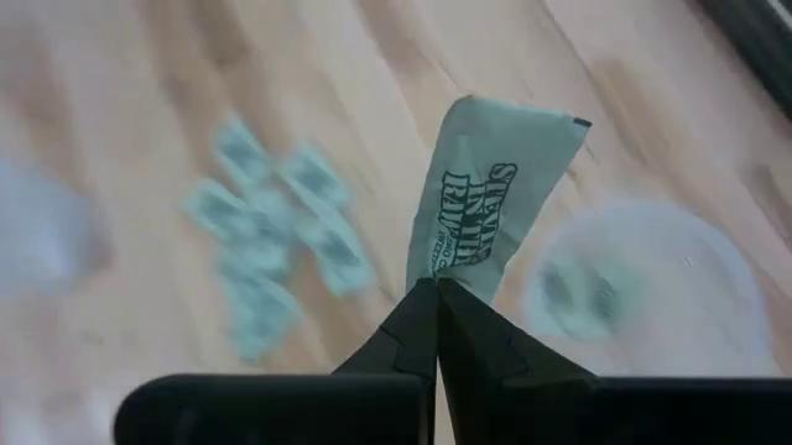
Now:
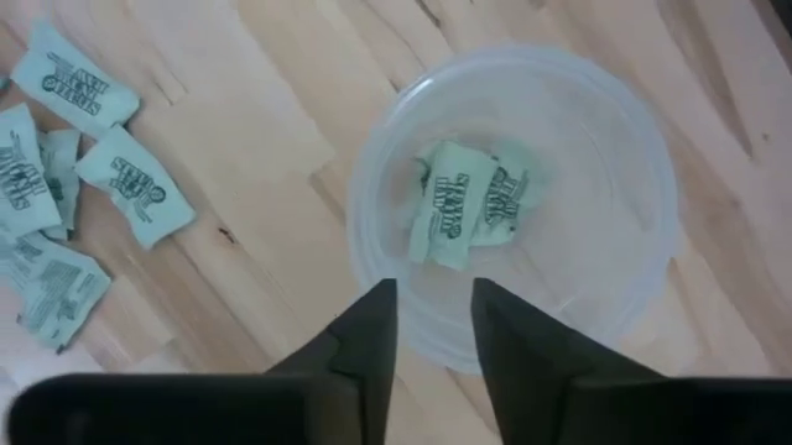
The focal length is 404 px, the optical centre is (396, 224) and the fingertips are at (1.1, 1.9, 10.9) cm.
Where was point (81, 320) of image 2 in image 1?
[270, 343]
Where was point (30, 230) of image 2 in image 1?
[259, 268]
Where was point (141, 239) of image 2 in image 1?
[333, 291]
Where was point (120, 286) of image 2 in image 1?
[307, 323]
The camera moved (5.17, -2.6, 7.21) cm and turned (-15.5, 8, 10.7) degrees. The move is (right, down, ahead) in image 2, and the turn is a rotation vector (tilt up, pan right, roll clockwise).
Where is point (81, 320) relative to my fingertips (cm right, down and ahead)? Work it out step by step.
Match in image 1: (270, 343)
Lens distortion: small
With the camera's turn undone = (270, 343) rotated by (15.5, -8, -10.7) degrees = (228, 260)
Disparity in x = 228 - 81 = 147 px
Pixels from centre = 228 - 396 = -168 px
Depth = (focal length * move right - pixels from centre * move ahead) / disparity = (404 * 5.17 - (-168) * 7.21) / 147 = (2088.68 - (-1211.28)) / 147 = 3299.96 / 147 = 22.4 cm
Right of the camera ≈ -17.7 cm
Down from the camera ≈ 5.4 cm
Offset = (right, down, depth) - fingertips = (-17.7, 5.4, 22.4) - (1.1, 1.9, 10.9) = (-18.8, 3.5, 11.5) cm
Is that point where the fingertips would close? no
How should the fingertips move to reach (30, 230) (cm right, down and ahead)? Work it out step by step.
Match in image 1: (259, 268)
Lens distortion: small
With the camera's turn undone = (259, 268) rotated by (15.5, -8, -10.7) degrees = (194, 190)
Disparity in x = 194 - 30 = 164 px
Pixels from centre = 194 - 396 = -202 px
Depth = (focal length * move right - pixels from centre * move ahead) / disparity = (404 * 5.17 - (-202) * 7.21) / 164 = (2088.68 - (-1456.42)) / 164 = 3545.1 / 164 = 21.6 cm
Right of the camera ≈ -19.8 cm
Down from the camera ≈ 0.3 cm
Offset = (right, down, depth) - fingertips = (-19.8, 0.3, 21.6) - (1.1, 1.9, 10.9) = (-20.9, -1.6, 10.7) cm
Is that point where the fingertips would close? no
